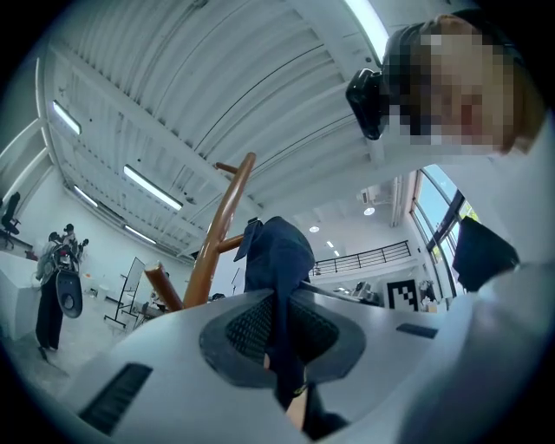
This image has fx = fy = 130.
**Compared to the spot at (351,132), how much farther from the lens is the spot at (344,270)?**
5.52 m farther.

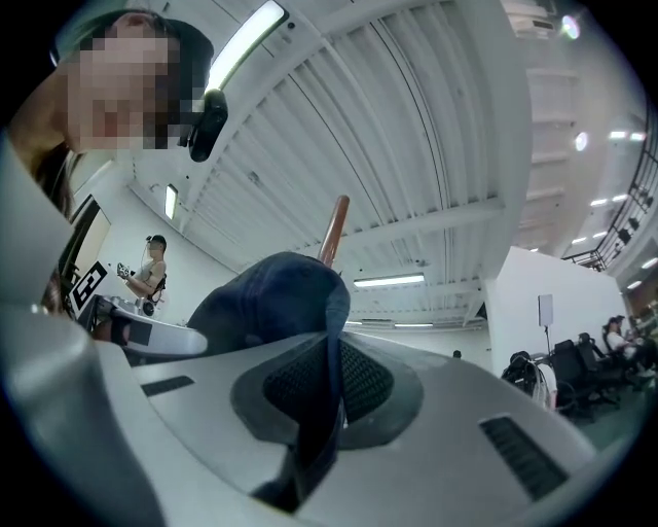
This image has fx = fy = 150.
**Compared to the spot at (290,124), how much farther from the lens is the spot at (349,267)?**
1.87 m farther.

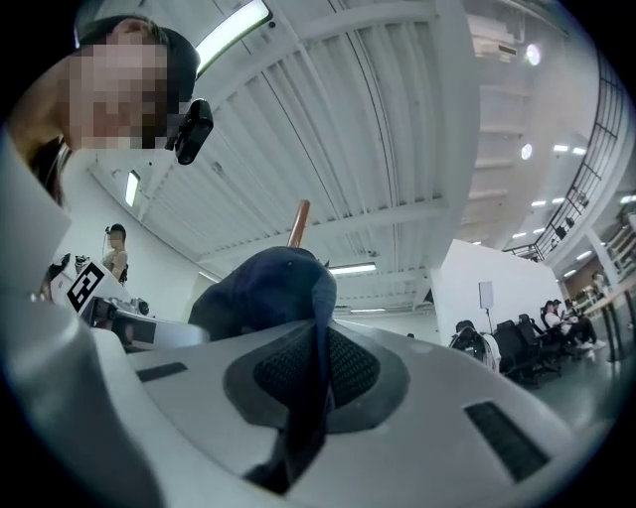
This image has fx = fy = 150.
**Compared to the spot at (250,232), how much farther from the lens is the spot at (372,306)?**
2.80 m farther.

